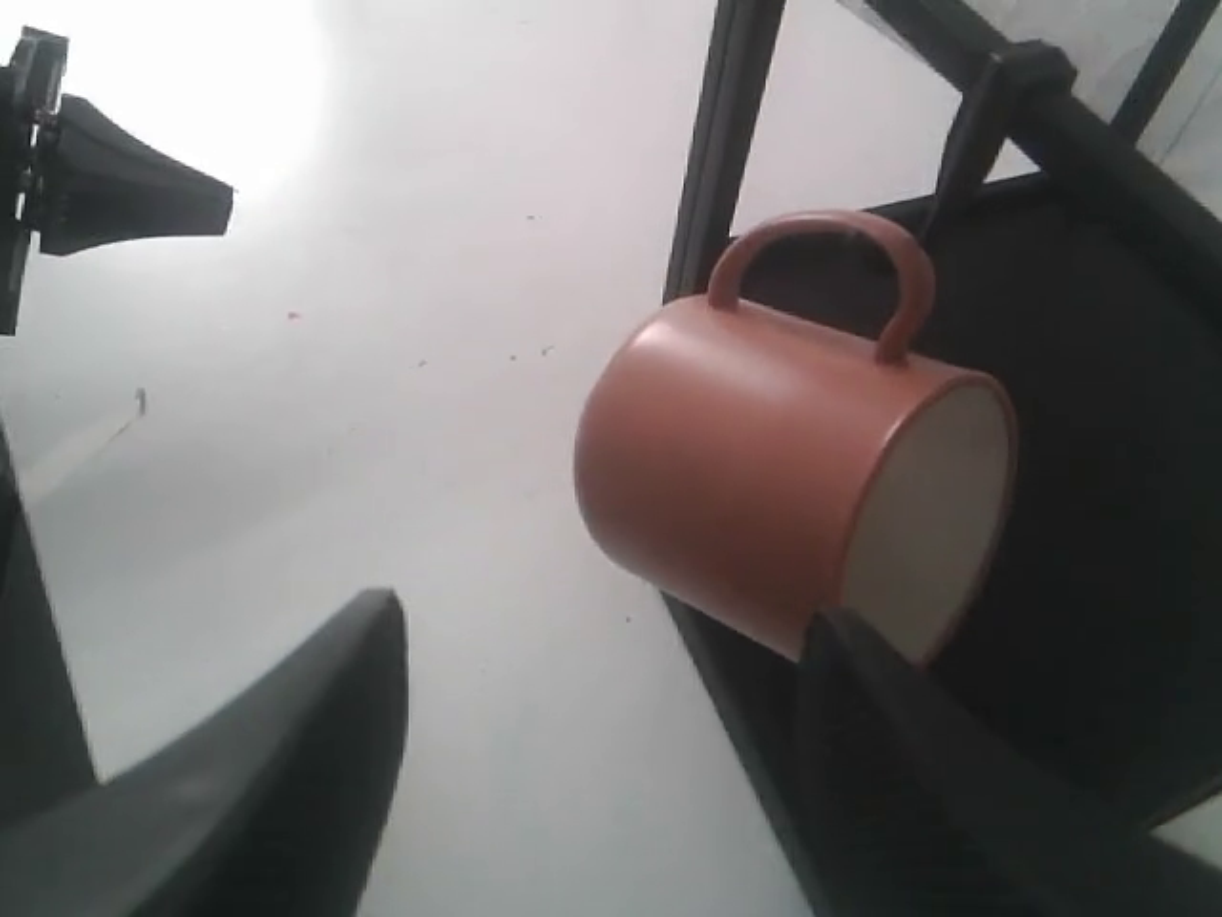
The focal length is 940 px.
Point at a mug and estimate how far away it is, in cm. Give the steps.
Location: (764, 480)
Edges: (711, 615), (924, 255)
Apparent span = sqrt((924 - 711)^2 + (615 - 255)^2) = 418 px
Real span ≈ 10.1 cm
Distance = focal length * real span / apparent span = 940 * 10.1 / 418 = 22.7 cm
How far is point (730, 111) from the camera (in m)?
0.303
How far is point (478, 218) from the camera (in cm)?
63.4
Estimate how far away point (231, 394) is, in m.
0.523
